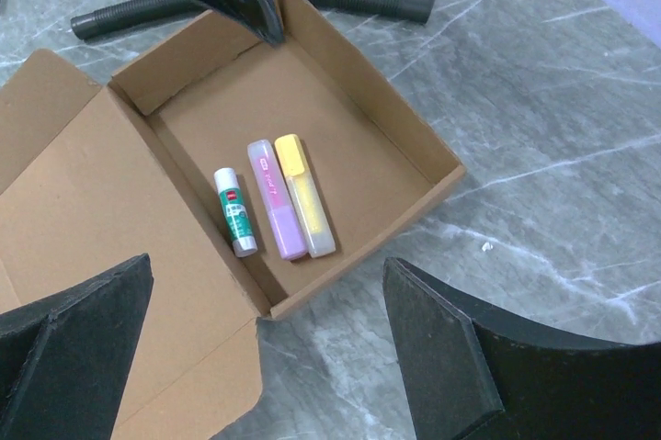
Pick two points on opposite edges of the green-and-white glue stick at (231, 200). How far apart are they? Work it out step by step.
Actual span ≈ 8.3 cm
Endpoints: (222, 168), (248, 256)
Apparent span = √((248 - 222)² + (256 - 168)²) = 92 px
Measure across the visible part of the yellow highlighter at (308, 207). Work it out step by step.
Actual span ≈ 11.5 cm
Endpoints: (285, 136), (324, 255)
Apparent span = √((324 - 285)² + (255 - 136)²) = 125 px
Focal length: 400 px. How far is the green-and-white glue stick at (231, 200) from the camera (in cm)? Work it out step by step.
Distance from the camera = focal length · actual span / apparent span = 400 · 8.3 / 92 = 36.1 cm
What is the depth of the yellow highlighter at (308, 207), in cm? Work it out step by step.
Distance from the camera = focal length · actual span / apparent span = 400 · 11.5 / 125 = 36.8 cm
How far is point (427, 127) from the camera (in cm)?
30.9
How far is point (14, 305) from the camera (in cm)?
36.1
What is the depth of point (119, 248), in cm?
32.6
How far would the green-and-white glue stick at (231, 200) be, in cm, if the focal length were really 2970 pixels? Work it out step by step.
Distance from the camera = focal length · actual span / apparent span = 2970 · 8.3 / 92 = 267.9 cm
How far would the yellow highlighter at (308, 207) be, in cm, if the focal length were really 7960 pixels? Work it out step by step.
Distance from the camera = focal length · actual span / apparent span = 7960 · 11.5 / 125 = 732.3 cm
